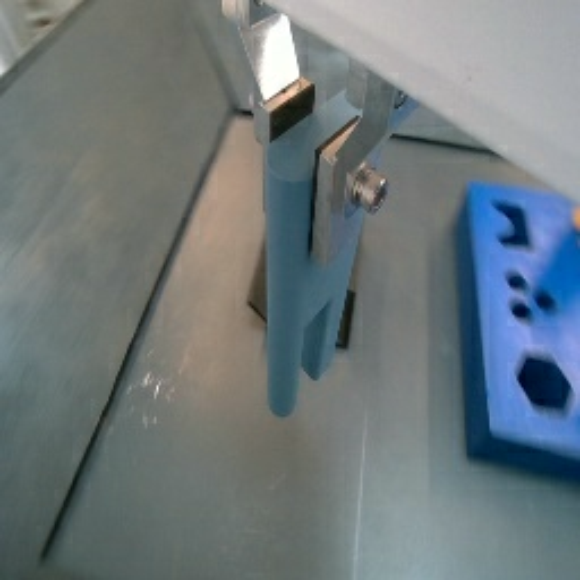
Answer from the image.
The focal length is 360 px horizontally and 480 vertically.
So how far away from us is the spot at [411, 161] in this picture? Reply in plain English.

0.503 metres or so.

Which object, the spot at [578, 214] or the spot at [91, 531], has more distance to the camera? Reply in plain English.

The spot at [578, 214] is further.

I want to know how far the spot at [273, 150] is from the camera. Reply in plain English.

Looks like 0.122 metres.

Assess if the spot at [522, 411] is at a larger distance from the camera than the spot at [352, 368].

nope

Depth to the spot at [542, 431], please. Reply in plain English.

0.274 metres.

